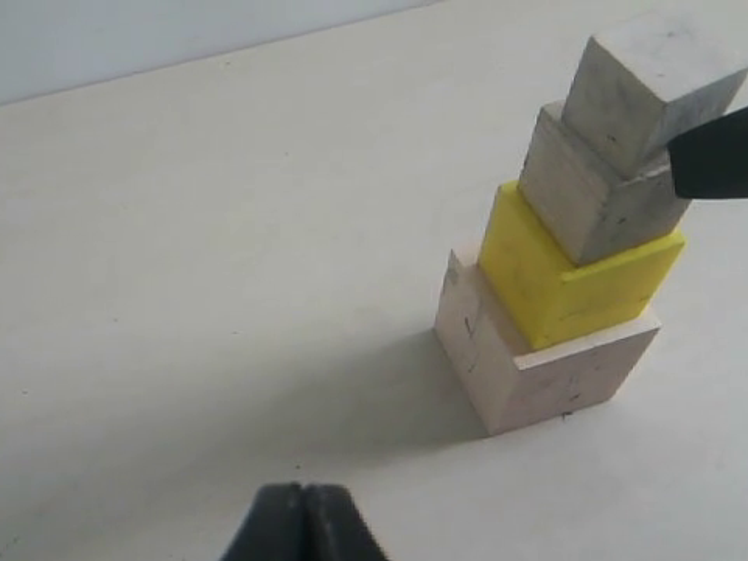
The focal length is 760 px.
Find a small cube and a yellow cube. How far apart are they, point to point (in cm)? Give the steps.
Small cube: pixel (652, 78), depth: about 25.8 cm
Yellow cube: pixel (559, 302), depth: about 34.1 cm
Gap in the image plane: about 7.1 cm
Depth gap = 34.1 - 25.8 = 8.3 cm
Total distance = sqrt(gap in the image plane^2 + depth gap^2) = sqrt(7.1^2 + 8.3^2) = 10.9 cm
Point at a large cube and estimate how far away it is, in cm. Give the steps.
Pixel: (517, 387)
Opposite edges: (436, 331), (620, 385)
Span in pixels = sqrt((620 - 436)^2 + (385 - 331)^2) = 192 px
Physical span: about 10.6 cm
Depth = focal length * physical span / span in pixels = 760 * 10.6 / 192 = 42.0 cm
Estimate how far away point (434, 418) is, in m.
0.445
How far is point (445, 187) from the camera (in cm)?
54.3
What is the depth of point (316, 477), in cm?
42.7
